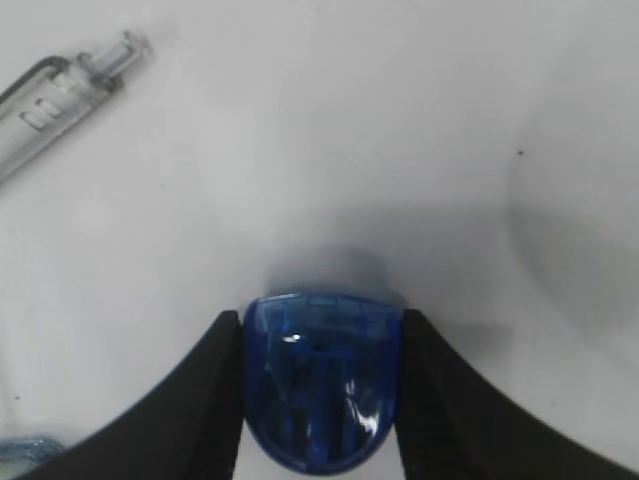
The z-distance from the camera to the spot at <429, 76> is 4.4 in.
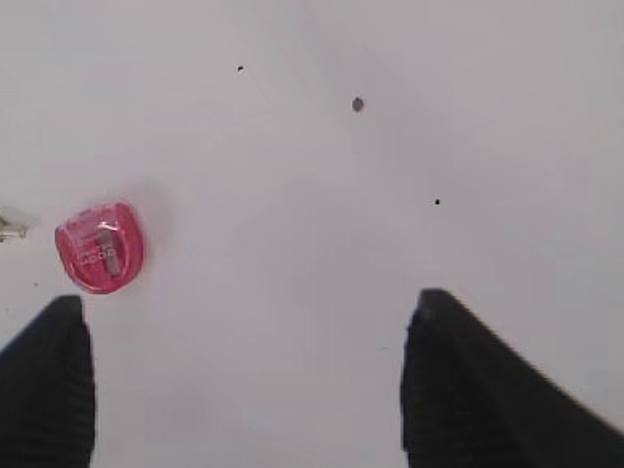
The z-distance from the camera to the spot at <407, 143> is 14.6 in.
